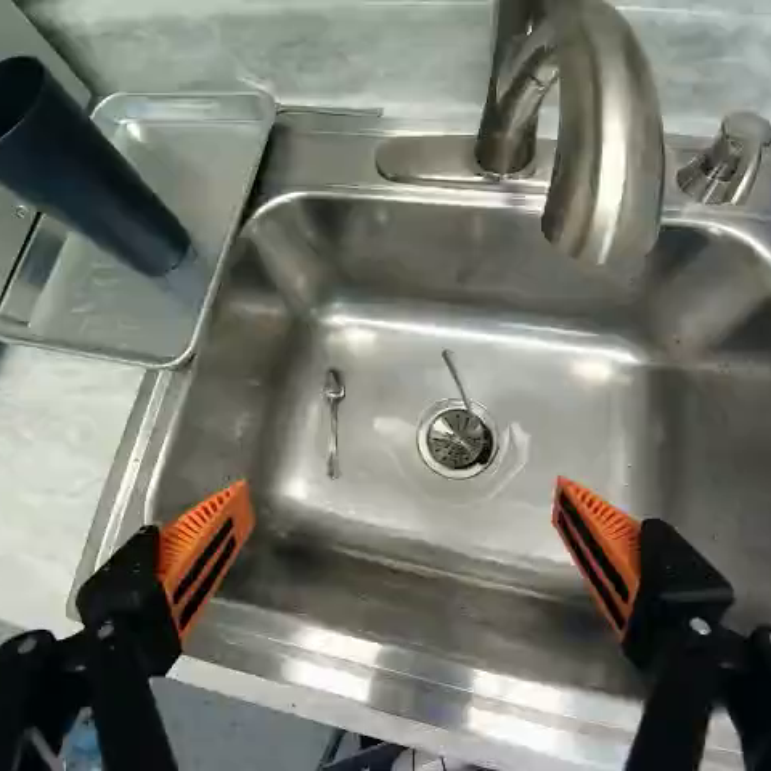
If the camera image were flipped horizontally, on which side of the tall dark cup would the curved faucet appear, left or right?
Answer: Left
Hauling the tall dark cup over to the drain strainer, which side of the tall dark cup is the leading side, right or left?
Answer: Right
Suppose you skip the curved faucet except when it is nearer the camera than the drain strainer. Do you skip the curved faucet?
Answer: No
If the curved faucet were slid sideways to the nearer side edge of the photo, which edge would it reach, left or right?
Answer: Right
